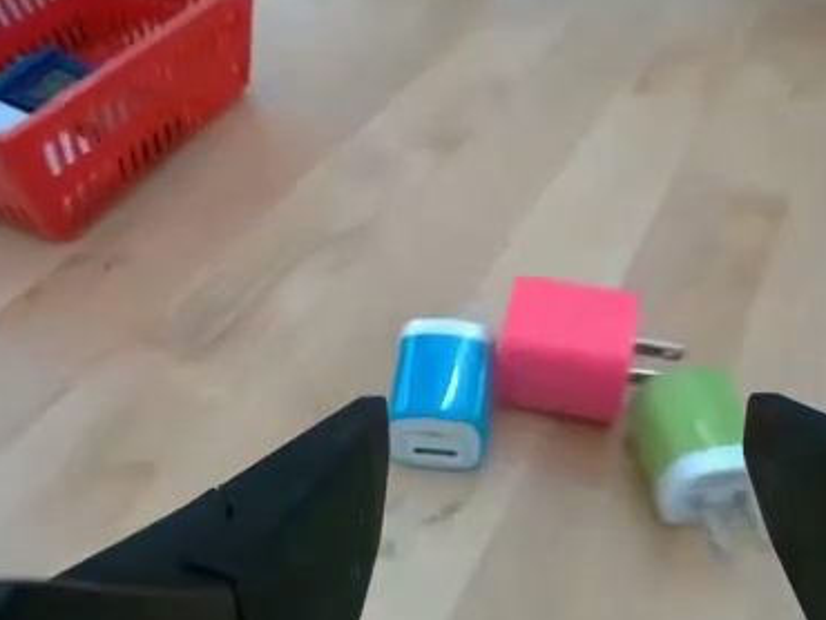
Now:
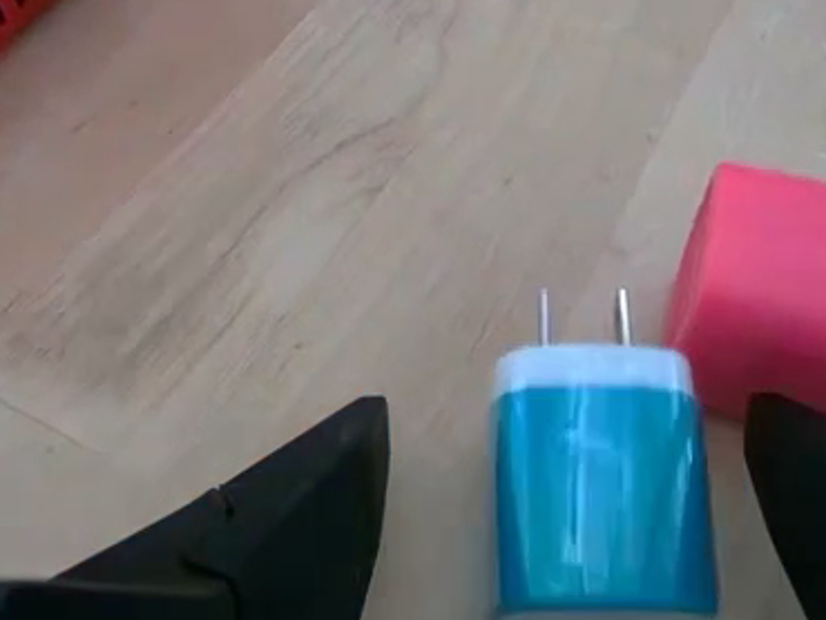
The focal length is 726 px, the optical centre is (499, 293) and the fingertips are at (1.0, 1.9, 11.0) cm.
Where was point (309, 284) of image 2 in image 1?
[307, 312]
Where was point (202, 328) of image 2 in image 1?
[248, 333]
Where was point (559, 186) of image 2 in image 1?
[449, 266]
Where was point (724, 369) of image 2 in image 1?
[510, 376]
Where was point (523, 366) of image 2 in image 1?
[415, 326]
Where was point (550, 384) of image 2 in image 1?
[427, 333]
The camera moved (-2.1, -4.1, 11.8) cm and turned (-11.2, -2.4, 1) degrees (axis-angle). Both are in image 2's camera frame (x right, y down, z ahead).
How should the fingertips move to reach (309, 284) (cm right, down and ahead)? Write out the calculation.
Match in image 1: (307, 312)
Lens distortion: small
Without the rotation = (307, 312) rotated by (11.2, 2.4, -1) degrees = (336, 173)
Parallax in y = 173 − 284 = -111 px
Pixels from centre = 173 − 293 = -120 px
Depth = (focal length × move down − pixels from centre × move ahead) ÷ parallax = (726 × (-4.1) − (-120) × 11.8) ÷ (-111) = (-2976.6 − (-1416)) ÷ (-111) = -1560.6 ÷ (-111) = 14.1 cm
Right of the camera = (x − centre x) × depth ÷ focal length = (309 − 499) × 14.1 ÷ 726 = -3.7 cm
Down from the camera = (y − centre y) × depth ÷ focal length = (284 − 293) × 14.1 ÷ 726 = -0.2 cm
From the fingertips = (right, down, depth) − fingertips = (-3.7, -0.2, 14.1) − (1.0, 1.9, 11.0) = (-4.7, -2.1, 3.1) cm
Between the fingers? no
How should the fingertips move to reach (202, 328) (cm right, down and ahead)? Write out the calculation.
Match in image 1: (248, 333)
Lens distortion: small
Without the rotation = (248, 333) rotated by (11.2, 2.4, -1) degrees = (279, 195)
Parallax in y = 195 − 328 = -133 px
Pixels from centre = 195 − 293 = -98 px
Depth = (focal length × move down − pixels from centre × move ahead) ÷ parallax = (726 × (-4.1) − (-98) × 11.8) ÷ (-133) = (-2976.6 − (-1156.4)) ÷ (-133) = -1820.2 ÷ (-133) = 13.7 cm
Right of the camera = (x − centre x) × depth ÷ focal length = (202 − 499) × 13.7 ÷ 726 = -5.6 cm
Down from the camera = (y − centre y) × depth ÷ focal length = (328 − 293) × 13.7 ÷ 726 = 0.7 cm
From the fingertips = (right, down, depth) − fingertips = (-5.6, 0.7, 13.7) − (1.0, 1.9, 11.0) = (-6.6, -1.2, 2.7) cm
Between the fingers? no
